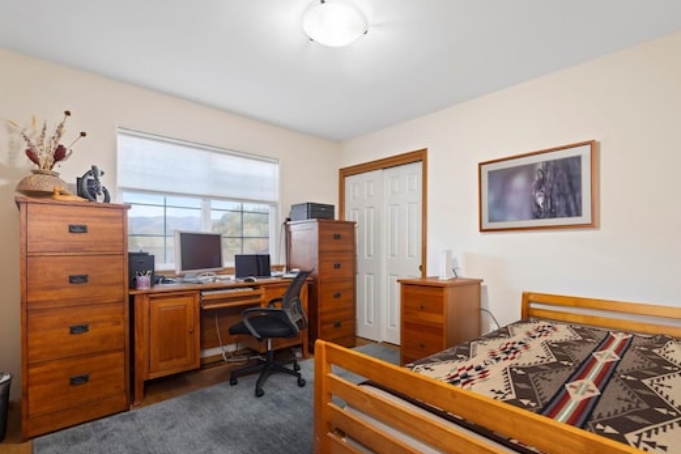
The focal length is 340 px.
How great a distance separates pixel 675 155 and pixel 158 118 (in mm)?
3876

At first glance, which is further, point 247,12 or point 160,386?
point 160,386

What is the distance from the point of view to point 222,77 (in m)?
2.80

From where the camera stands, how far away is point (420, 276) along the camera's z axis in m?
3.54

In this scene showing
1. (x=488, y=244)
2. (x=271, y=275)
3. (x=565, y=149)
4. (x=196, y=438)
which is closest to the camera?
(x=196, y=438)

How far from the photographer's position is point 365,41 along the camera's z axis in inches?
89.1

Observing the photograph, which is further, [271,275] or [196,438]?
[271,275]

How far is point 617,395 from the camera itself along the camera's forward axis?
118cm

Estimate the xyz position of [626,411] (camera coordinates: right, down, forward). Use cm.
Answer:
(96, 62, 107)

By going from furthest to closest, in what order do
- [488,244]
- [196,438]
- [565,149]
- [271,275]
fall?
[271,275] → [488,244] → [565,149] → [196,438]

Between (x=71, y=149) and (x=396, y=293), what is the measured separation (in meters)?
3.20

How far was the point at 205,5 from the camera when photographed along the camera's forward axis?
6.45 feet

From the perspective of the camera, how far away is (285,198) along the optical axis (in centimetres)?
394

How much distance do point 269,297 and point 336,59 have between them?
80.3 inches

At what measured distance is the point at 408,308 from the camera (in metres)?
2.83

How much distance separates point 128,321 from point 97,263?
45 cm

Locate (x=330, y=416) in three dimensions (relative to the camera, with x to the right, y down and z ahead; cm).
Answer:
(-4, 68, 119)

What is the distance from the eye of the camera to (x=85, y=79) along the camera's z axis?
9.03 feet

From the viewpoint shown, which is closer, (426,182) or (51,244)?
(51,244)

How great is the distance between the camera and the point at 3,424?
2.02 m

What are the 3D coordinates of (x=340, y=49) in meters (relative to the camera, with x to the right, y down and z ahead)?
(0.01, -1.20, 2.35)

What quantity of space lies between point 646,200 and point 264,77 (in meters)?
2.88

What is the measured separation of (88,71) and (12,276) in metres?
1.61
